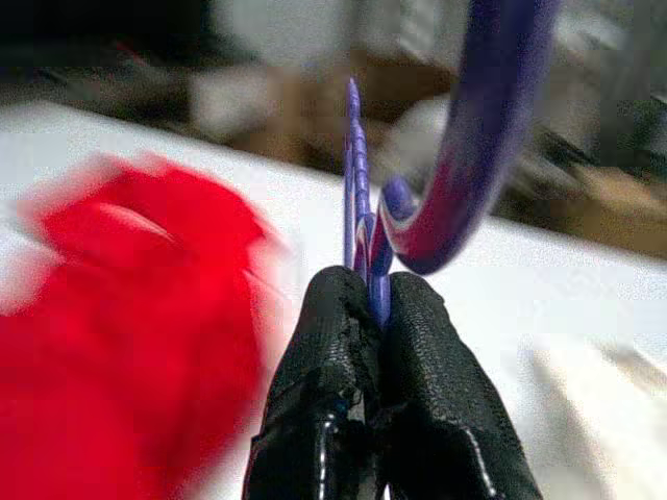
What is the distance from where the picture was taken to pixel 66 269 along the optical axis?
33.0cm

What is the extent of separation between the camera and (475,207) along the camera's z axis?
5.7 centimetres

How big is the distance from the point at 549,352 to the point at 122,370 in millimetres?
307

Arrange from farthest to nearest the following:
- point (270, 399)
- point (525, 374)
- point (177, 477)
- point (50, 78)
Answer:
point (50, 78), point (525, 374), point (177, 477), point (270, 399)

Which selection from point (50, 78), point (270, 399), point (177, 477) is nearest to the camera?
point (270, 399)

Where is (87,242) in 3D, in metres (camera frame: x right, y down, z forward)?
(-0.208, -0.005, 0.347)

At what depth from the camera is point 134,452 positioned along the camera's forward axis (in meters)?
0.223

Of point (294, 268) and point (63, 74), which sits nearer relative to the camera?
point (294, 268)

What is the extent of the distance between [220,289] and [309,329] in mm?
270

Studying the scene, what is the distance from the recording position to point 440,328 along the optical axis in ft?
0.229

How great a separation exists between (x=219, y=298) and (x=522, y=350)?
24.9 cm

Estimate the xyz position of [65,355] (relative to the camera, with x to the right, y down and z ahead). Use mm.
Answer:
(-173, 69, 265)

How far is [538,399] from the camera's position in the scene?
1.009ft

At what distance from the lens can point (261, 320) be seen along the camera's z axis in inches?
12.52

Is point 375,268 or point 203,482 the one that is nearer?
point 375,268

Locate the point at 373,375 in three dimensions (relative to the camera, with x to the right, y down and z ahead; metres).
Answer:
(0.006, 0.020, 0.067)

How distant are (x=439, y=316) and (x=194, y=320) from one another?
10.04 inches

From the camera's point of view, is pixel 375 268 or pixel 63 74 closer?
pixel 375 268

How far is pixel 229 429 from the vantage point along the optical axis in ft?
0.804

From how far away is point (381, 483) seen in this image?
0.205 ft

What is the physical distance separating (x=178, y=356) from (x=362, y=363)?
0.236m

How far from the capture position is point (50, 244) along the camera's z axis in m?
0.360
